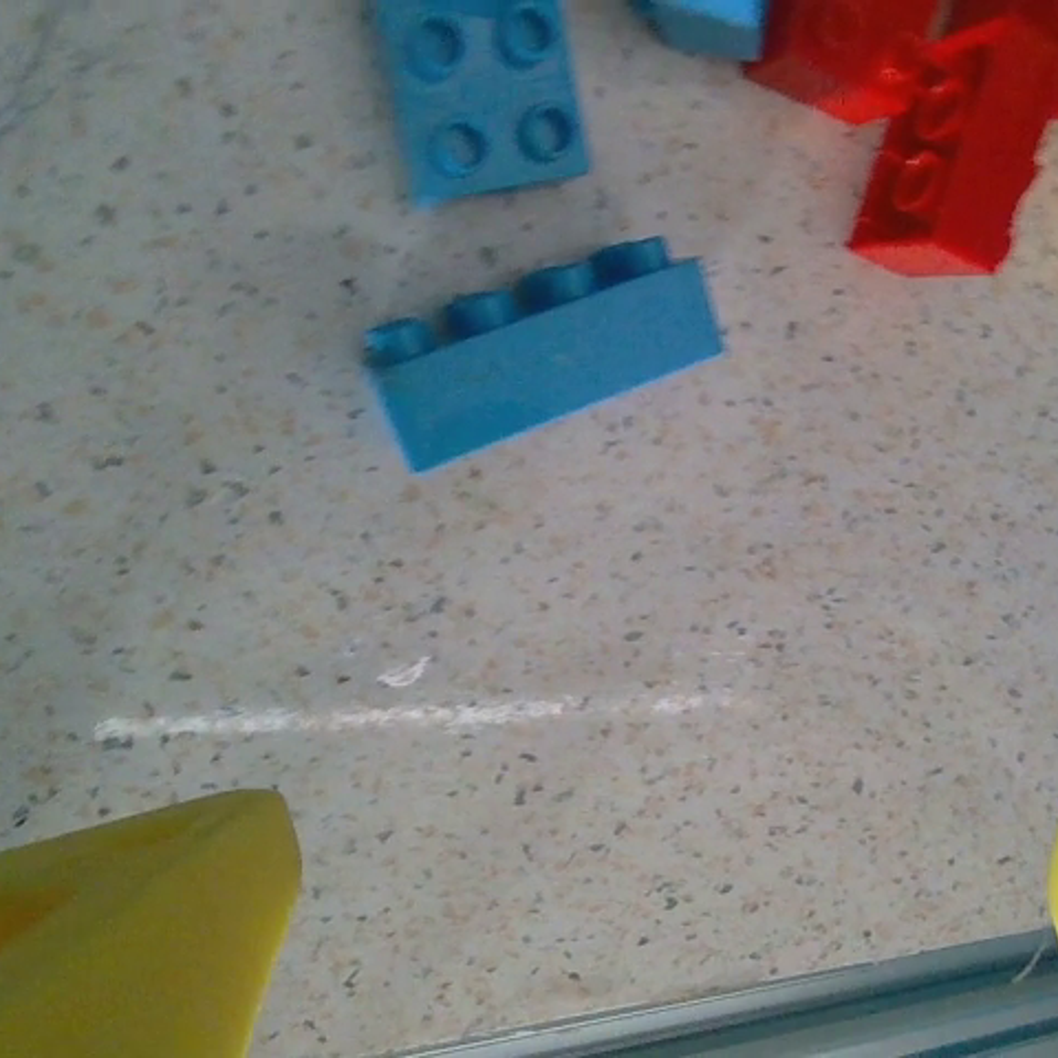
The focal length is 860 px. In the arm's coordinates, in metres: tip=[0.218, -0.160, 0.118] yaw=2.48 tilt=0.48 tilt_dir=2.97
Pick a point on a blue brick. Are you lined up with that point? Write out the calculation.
Blue brick: pixel (479, 67)
Spot straight below the gripper: (470, 572)
Error right in the image ≈ 0.003 m
Error up in the image ≈ 0.097 m
Image right, in the arm's axes = (cos(yaw), sin(yaw)) = (cos(2.48), sin(2.48)) = (-0.789, 0.614)
Image up, in the arm's axes = (-sin(yaw), cos(yaw)) = (-0.614, -0.789)
Move = error right * image right + error up * image up = 0.003 * (-0.789, 0.614) + 0.097 * (-0.614, -0.789) = (-0.062, -0.075) m
Goal = tip + move = (0.218, -0.160) + (-0.062, -0.075) = (0.156, -0.235) m
Length of the move = sqrt((-0.062)^2 + (-0.075)^2) = 0.097 m
Lined up (within 0.02 m)? 0.097 >= 0.02, so no
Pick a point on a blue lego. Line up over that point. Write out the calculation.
Blue lego: pixel (594, 329)
Spot straight below the gripper: (470, 572)
Error right in the image ≈ 0.018 m
Error up in the image ≈ 0.052 m
Image right, in the arm's axes = (cos(yaw), sin(yaw)) = (cos(2.48), sin(2.48)) = (-0.789, 0.614)
Image up, in the arm's axes = (-sin(yaw), cos(yaw)) = (-0.614, -0.789)
Move = error right * image right + error up * image up = 0.018 * (-0.789, 0.614) + 0.052 * (-0.614, -0.789) = (-0.046, -0.030) m
Goal = tip + move = (0.218, -0.160) + (-0.046, -0.030) = (0.172, -0.190) m
Length of the move = sqrt((-0.046)^2 + (-0.030)^2) = 0.055 m
Lined up before moving (within 0.02 m)? 0.055 >= 0.02, so no
